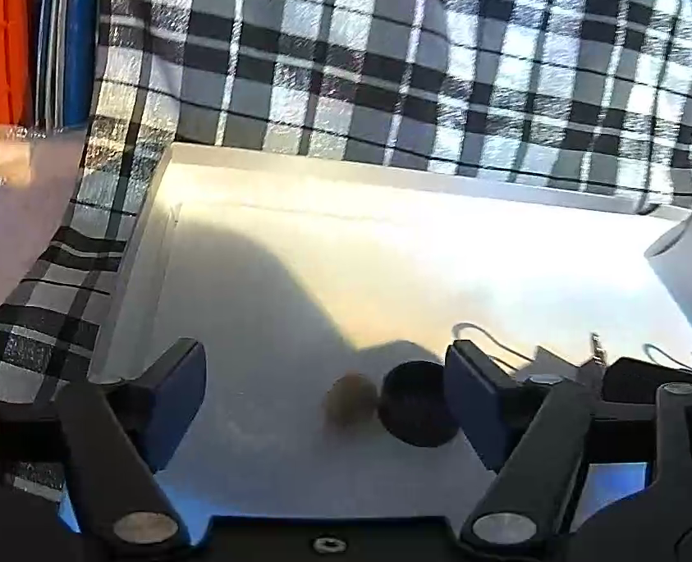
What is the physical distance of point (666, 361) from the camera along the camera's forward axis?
0.270 meters

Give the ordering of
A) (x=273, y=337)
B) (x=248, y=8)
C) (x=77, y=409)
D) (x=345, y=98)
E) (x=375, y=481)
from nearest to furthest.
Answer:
(x=77, y=409)
(x=375, y=481)
(x=273, y=337)
(x=248, y=8)
(x=345, y=98)

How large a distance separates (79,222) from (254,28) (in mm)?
124

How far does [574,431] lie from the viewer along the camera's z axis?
0.085 m

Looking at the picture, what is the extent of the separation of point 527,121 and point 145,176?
0.198 meters

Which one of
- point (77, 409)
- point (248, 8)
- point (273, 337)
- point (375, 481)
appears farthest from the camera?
point (248, 8)

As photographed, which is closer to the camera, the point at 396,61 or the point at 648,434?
the point at 648,434

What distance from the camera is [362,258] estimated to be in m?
0.281

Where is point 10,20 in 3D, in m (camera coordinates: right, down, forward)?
(-0.184, -0.137, 0.275)

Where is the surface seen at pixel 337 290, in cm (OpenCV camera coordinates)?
(-0.3, 0.4, 26.3)

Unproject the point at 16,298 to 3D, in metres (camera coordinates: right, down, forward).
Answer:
(-0.131, 0.010, 0.220)

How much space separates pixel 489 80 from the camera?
300 mm

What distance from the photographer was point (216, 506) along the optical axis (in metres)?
0.179

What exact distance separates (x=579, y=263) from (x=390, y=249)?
0.352ft

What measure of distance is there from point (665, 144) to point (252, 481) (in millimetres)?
294

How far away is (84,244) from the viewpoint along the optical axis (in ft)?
0.856

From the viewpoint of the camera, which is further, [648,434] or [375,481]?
[375,481]

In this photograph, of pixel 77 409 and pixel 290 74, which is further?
pixel 290 74

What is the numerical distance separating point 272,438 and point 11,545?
151 mm

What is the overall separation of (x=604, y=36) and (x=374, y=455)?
0.247m

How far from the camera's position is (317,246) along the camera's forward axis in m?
0.279

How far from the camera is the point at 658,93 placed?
0.311m

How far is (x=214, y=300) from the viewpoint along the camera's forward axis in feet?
0.800
